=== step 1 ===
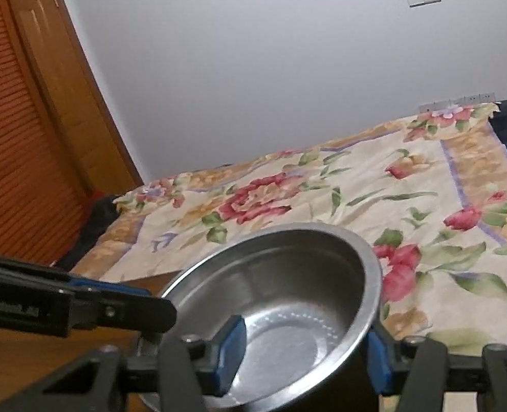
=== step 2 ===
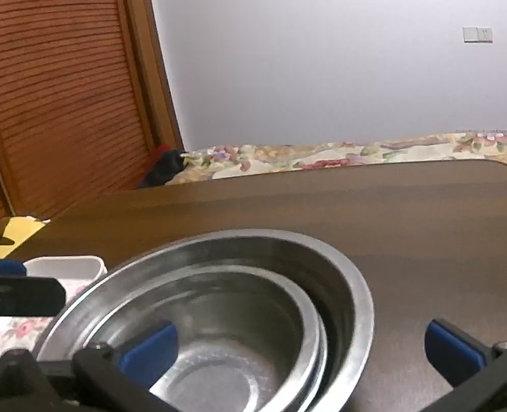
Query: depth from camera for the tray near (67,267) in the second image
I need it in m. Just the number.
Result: 0.3
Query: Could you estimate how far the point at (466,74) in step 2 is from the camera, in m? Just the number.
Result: 1.8
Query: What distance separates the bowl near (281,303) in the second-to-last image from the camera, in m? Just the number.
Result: 0.2
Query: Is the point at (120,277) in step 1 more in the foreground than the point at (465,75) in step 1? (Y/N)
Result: Y
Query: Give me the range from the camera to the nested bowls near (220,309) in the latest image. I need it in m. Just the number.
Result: 0.2
